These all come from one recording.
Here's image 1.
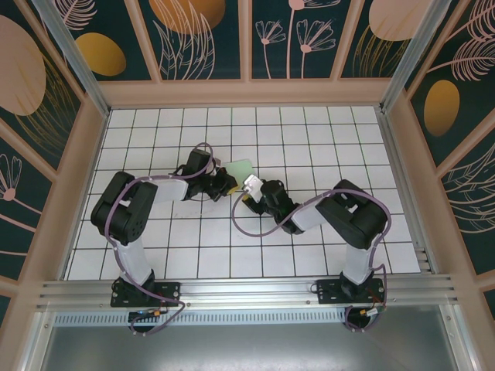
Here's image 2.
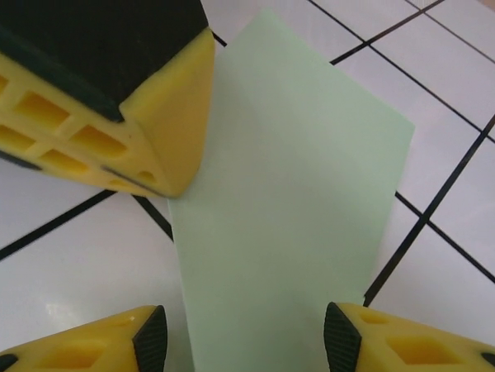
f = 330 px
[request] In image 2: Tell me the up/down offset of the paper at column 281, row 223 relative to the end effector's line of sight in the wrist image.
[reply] 0.2 centimeters up.
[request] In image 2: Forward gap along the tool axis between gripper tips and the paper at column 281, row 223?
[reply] 5.2 centimeters.
